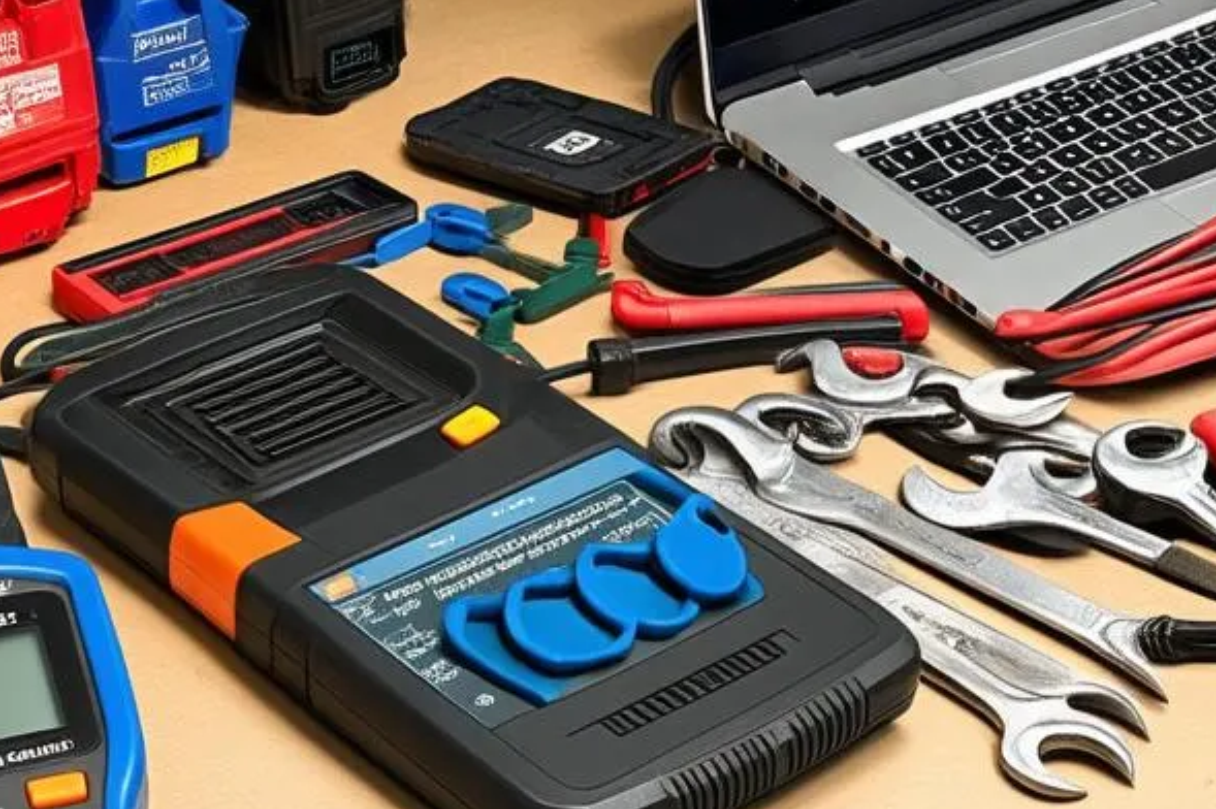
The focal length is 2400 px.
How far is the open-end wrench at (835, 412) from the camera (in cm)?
95.2
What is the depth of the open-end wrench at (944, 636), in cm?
82.9
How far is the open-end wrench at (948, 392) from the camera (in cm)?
96.2
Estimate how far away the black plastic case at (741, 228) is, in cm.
105.8
